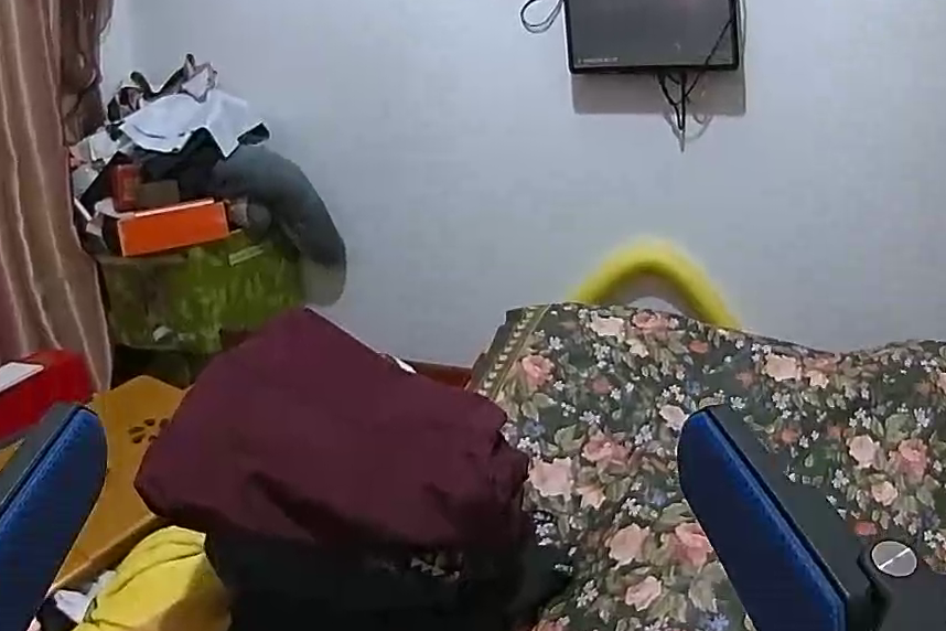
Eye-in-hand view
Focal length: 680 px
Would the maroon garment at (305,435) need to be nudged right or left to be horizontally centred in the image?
right
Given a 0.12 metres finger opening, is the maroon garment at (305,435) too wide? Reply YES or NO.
YES
